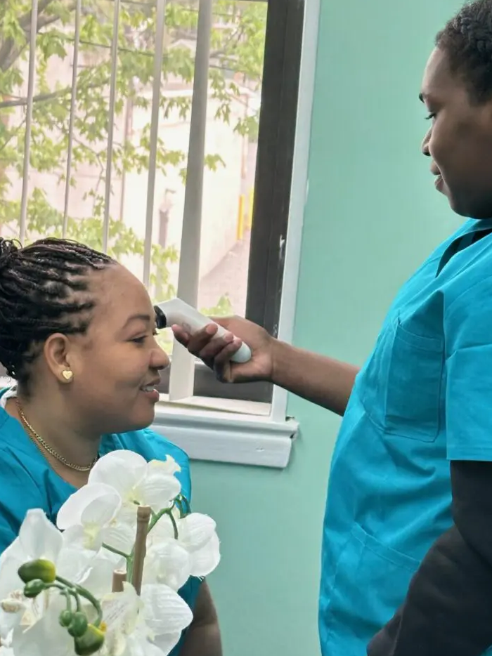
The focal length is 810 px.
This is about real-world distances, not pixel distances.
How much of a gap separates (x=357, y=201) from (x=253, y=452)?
0.51m

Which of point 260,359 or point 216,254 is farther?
point 216,254

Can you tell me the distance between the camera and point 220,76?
5.20ft

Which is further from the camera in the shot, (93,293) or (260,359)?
(260,359)

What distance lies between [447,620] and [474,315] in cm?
27

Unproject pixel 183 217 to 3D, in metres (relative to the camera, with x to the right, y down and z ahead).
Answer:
(-0.12, -0.21, 1.55)

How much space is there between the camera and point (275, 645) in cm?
158

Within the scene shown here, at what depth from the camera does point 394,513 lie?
2.83 feet

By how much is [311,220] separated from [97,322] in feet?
1.89

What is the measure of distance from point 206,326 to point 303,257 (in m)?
0.36

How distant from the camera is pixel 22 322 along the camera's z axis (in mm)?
1045

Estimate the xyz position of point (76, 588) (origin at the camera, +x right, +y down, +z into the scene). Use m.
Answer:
(-0.09, 0.14, 0.43)

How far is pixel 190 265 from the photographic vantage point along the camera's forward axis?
156 cm

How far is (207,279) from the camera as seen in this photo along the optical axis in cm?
165

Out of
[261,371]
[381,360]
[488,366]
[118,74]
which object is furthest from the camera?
[118,74]

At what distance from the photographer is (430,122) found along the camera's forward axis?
141 cm

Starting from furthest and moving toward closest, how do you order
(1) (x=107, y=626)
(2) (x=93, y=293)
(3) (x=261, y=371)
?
(3) (x=261, y=371) > (2) (x=93, y=293) > (1) (x=107, y=626)

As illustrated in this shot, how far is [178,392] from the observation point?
1.58m

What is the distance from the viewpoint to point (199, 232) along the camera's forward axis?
1.57 metres

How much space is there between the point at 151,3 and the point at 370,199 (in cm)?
57

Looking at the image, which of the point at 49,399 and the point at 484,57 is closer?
the point at 484,57

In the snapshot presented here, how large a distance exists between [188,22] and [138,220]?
39 centimetres

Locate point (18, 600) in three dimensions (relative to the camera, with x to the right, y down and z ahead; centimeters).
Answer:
(-12, 14, 43)
